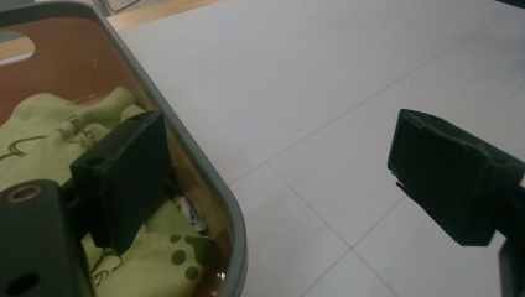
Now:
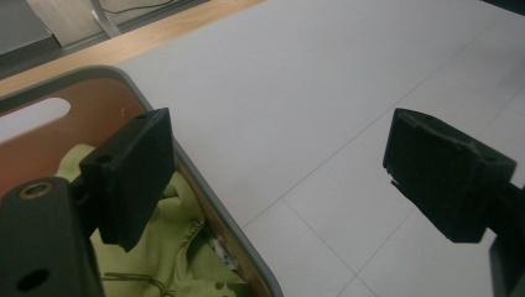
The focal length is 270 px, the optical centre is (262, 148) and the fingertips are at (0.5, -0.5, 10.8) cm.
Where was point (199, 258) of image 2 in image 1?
[160, 215]
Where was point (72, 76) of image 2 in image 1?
[40, 8]
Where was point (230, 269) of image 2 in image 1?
[196, 230]
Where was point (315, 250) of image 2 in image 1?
[302, 218]
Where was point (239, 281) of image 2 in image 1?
[202, 236]
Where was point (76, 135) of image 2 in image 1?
[38, 82]
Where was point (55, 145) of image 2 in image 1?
[10, 90]
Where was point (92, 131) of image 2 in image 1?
[58, 80]
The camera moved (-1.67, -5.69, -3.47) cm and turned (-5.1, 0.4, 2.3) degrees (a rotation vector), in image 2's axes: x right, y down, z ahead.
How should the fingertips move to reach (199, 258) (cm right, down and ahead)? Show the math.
In image 1: (160, 215)
Lens distortion: small
With the camera's turn undone = (160, 215) rotated by (5.1, -0.4, -2.3) degrees = (162, 194)
Disparity in y = 194 - 258 = -64 px
Pixels from centre = 194 - 148 = 46 px
Depth = (focal length * move down - pixels from centre * move ahead) / disparity = (270 * (-5.69) - 46 * (-3.47)) / (-64) = (-1536.3 - (-159.62)) / (-64) = -1376.68 / (-64) = 21.5 cm
Right of the camera = (x - centre x) * depth / focal length = (199 - 262) * 21.5 / 270 = -5.0 cm
Down from the camera = (y - centre y) * depth / focal length = (258 - 148) * 21.5 / 270 = 8.8 cm
Offset = (right, down, depth) - fingertips = (-5.0, 8.8, 21.5) - (0.5, -0.5, 10.8) = (-5.5, 9.3, 10.7) cm
Would closing now pinch that exact spot? no
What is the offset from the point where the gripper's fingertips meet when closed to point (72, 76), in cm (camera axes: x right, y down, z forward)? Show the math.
In image 1: (40, 8)
Lens distortion: small
With the camera's turn undone = (40, 8) rotated by (5.1, -0.4, -2.3) degrees = (19, -15)
Disparity in y = -15 - 76 = -91 px
Pixels from centre = -15 - 148 = -163 px
Depth = (focal length * move down - pixels from centre * move ahead) / disparity = (270 * (-5.69) - (-163) * (-3.47)) / (-91) = (-1536.3 - 565.61) / (-91) = -2101.91 / (-91) = 23.1 cm
Right of the camera ≈ -16.4 cm
Down from the camera ≈ -6.3 cm
Offset = (right, down, depth) - fingertips = (-16.4, -6.3, 23.1) - (0.5, -0.5, 10.8) = (-16.9, -5.8, 12.3) cm
Would closing now pinch that exact spot? no
